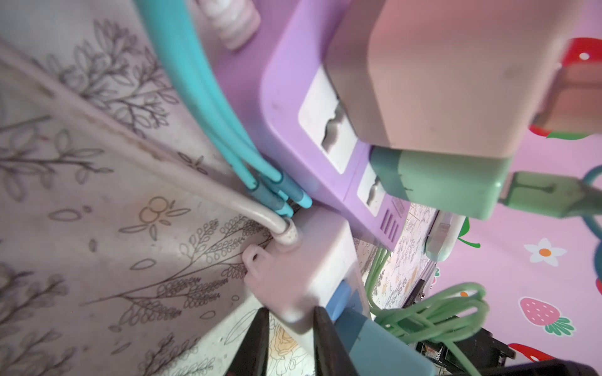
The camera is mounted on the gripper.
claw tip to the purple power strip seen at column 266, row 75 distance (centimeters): 9
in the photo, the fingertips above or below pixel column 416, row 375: above
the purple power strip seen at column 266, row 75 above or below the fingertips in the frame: above
